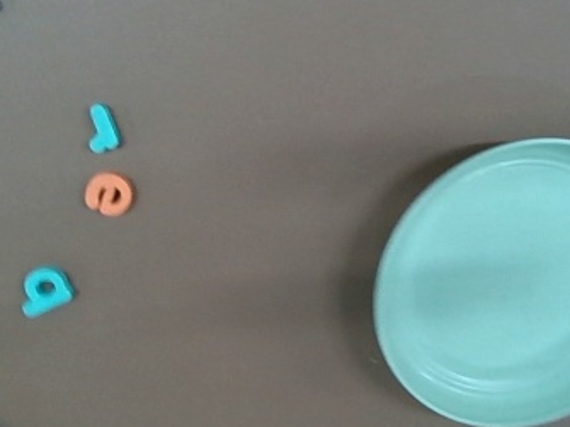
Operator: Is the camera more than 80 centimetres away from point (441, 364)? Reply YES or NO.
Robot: NO
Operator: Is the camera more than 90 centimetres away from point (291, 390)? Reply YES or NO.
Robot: NO
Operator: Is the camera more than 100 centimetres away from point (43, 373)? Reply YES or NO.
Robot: NO
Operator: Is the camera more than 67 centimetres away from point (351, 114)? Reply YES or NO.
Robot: NO
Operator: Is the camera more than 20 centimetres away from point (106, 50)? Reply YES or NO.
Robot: YES
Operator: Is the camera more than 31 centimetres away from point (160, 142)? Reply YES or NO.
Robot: YES
